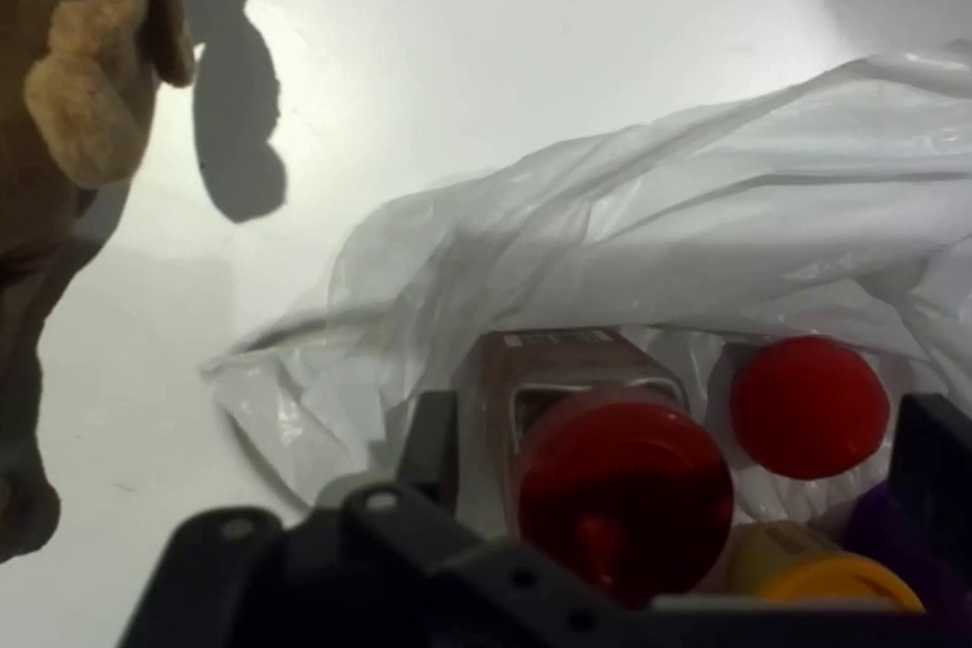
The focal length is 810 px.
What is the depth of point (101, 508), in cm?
25.6
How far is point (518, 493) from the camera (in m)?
0.16
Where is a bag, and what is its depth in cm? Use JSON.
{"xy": [948, 208], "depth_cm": 22.2}
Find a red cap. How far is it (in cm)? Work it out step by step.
Pixel: (810, 405)
Edges: (754, 460), (863, 359)
Apparent span = √((863 − 754)² + (460 − 359)²) = 149 px
True span ≈ 4.4 cm
Distance = focal length × true span / apparent span = 810 × 4.4 / 149 = 23.9 cm
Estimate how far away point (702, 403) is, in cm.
26.4
